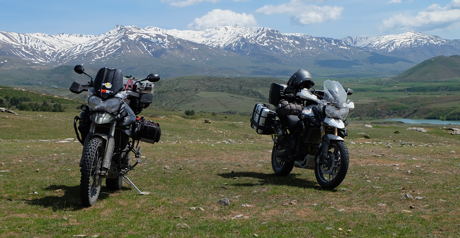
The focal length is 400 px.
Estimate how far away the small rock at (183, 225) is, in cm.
668.4
